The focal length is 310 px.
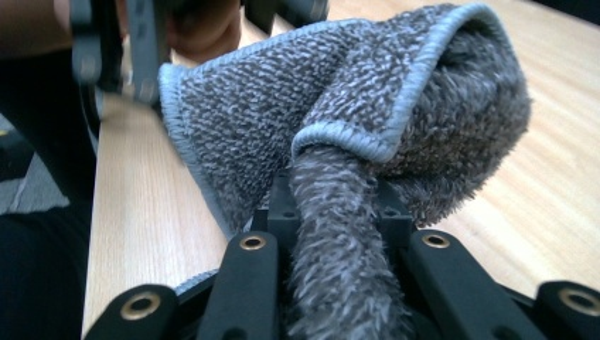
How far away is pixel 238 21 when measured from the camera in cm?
18.2

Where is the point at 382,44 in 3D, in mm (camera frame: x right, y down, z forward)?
(23, -35, 86)

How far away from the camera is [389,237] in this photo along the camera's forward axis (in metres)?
0.076

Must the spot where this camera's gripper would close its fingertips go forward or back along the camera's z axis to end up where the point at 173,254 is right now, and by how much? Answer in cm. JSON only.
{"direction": "forward", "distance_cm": 8.1}

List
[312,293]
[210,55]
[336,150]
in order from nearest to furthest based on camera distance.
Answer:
[312,293]
[336,150]
[210,55]

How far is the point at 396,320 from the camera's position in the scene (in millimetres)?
60

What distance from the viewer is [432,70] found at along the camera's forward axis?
0.263 ft

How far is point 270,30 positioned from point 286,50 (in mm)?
85

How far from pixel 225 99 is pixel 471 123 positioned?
0.072m

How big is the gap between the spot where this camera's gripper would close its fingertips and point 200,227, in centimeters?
12.4

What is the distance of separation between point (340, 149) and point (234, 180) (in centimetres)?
3.6

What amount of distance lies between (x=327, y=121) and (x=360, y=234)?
0.032 m

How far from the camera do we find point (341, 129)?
8.1 centimetres

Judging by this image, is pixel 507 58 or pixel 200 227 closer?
pixel 507 58

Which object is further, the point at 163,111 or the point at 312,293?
the point at 163,111

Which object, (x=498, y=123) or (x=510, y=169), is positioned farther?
(x=510, y=169)

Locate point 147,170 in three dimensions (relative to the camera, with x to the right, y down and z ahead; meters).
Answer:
(-0.120, 0.001, 0.243)

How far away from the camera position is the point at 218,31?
17.2 cm

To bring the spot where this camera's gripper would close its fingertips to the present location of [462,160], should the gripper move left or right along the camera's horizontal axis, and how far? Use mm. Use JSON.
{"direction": "right", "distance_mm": 43}

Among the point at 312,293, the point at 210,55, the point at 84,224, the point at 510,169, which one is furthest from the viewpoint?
the point at 84,224

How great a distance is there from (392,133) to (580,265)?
0.189 metres

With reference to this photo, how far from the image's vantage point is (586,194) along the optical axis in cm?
21.7

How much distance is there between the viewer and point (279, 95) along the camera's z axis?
0.093 m

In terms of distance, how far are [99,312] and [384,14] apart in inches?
18.30

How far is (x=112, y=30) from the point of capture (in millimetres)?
125

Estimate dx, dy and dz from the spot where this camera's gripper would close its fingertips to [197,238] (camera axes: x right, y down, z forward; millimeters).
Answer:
(-75, 38, 88)

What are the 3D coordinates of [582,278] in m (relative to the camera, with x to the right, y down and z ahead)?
(0.163, 0.063, 0.177)
